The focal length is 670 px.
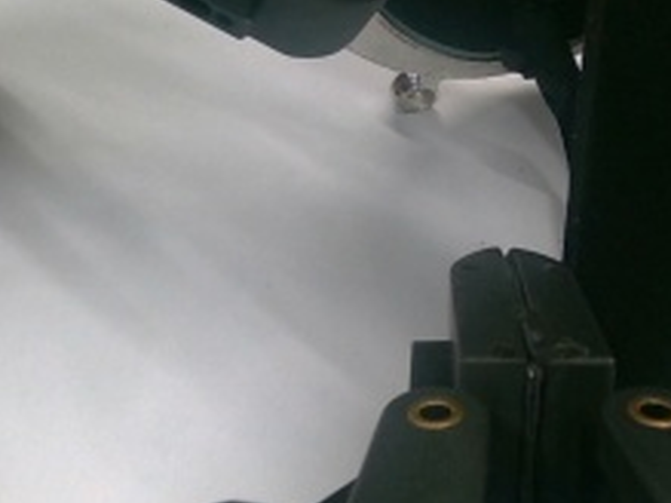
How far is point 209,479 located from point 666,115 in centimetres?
10.4

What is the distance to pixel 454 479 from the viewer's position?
5.9 cm

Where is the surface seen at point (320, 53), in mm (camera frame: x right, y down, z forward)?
(-2, -34, 118)

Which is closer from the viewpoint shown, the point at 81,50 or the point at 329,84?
the point at 329,84

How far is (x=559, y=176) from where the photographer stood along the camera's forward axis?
15.7 centimetres

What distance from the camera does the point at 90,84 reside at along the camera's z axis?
19.8cm

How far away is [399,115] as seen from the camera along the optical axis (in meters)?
0.176

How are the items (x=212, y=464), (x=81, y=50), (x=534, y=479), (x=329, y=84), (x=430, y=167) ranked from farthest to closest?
(x=81, y=50) > (x=329, y=84) > (x=430, y=167) > (x=212, y=464) > (x=534, y=479)

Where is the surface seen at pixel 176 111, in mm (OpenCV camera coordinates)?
(-41, -37, 187)

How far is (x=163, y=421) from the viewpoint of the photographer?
13.5 centimetres

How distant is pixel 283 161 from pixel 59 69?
77mm

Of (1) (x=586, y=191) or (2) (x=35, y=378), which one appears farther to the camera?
(2) (x=35, y=378)

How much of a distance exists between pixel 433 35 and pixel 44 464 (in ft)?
0.369

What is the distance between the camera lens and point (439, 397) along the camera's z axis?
0.235ft

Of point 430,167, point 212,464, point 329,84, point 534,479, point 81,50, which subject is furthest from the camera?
point 81,50

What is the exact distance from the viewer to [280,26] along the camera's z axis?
0.371 ft

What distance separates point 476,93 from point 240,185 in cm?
6.7

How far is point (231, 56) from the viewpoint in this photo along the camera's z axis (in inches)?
7.79

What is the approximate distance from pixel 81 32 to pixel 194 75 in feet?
0.140

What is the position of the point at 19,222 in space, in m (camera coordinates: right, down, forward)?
(-0.073, -0.007, 0.171)

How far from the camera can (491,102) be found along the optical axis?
0.571 feet

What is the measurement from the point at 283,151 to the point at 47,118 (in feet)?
0.216
